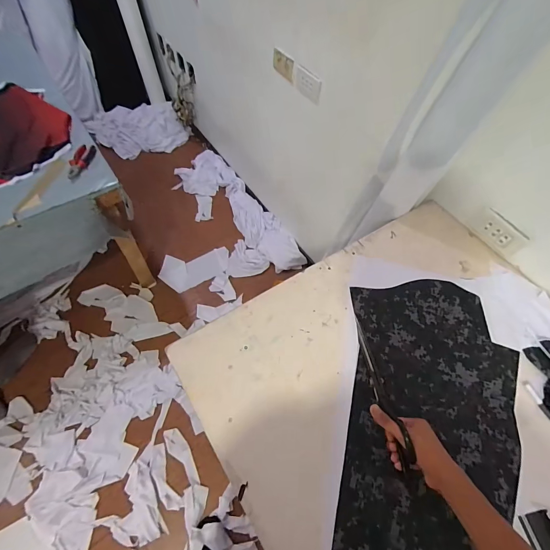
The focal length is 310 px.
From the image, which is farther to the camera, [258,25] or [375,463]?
[258,25]

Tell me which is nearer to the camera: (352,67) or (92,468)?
(352,67)

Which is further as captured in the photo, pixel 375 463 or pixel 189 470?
pixel 189 470

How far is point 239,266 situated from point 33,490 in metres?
1.213

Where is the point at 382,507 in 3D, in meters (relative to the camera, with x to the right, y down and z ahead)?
(0.174, 0.375, 0.502)

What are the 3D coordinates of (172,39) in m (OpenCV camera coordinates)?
(-0.612, -1.402, 1.857)

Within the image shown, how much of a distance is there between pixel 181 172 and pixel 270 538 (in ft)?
6.460

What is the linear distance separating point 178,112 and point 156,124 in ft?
0.708

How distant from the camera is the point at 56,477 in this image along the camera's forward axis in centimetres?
113.8

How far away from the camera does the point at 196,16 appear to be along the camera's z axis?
157.1cm

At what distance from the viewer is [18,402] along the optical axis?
1291 millimetres

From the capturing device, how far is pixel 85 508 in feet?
3.615

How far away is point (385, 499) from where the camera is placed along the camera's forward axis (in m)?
0.508

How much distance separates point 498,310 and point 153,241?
5.354 feet

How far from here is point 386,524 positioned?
491mm

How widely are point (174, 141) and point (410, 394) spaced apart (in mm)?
2167

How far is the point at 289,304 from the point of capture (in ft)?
2.210

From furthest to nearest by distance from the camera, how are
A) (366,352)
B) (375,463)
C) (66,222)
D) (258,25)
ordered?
(258,25), (66,222), (366,352), (375,463)

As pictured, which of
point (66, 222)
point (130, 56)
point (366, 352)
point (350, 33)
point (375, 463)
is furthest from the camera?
point (130, 56)

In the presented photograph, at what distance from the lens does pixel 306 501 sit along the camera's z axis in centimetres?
50.1

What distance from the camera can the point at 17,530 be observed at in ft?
3.499

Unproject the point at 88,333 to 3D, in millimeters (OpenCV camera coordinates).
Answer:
(-868, 270, 1449)

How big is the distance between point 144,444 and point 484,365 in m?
1.220
